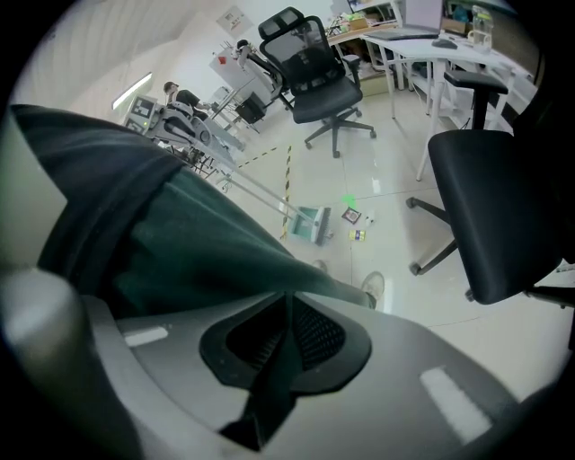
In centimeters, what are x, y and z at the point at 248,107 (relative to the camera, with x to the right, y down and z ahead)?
(-80.8, -233.7, 209.0)

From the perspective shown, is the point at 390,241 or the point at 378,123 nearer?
the point at 390,241

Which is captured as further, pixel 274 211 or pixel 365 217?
pixel 274 211

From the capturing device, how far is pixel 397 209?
70.4 cm

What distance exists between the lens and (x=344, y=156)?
1023mm

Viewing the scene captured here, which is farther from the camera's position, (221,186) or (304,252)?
(221,186)

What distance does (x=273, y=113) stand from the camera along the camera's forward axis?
6.907 ft

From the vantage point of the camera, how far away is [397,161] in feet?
2.508

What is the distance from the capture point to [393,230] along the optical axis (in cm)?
68.8

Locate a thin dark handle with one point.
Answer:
(269, 386)

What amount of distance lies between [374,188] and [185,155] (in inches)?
148.88

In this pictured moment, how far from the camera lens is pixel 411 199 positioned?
24.97 inches

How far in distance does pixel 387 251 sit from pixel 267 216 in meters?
1.025

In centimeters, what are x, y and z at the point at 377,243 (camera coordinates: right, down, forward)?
(52.4, 10.4, 72.2)

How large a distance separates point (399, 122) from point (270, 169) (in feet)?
4.559

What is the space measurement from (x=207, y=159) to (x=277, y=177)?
107.98 inches

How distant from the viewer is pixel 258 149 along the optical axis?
1.858 metres

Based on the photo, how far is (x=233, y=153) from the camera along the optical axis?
243.2 centimetres
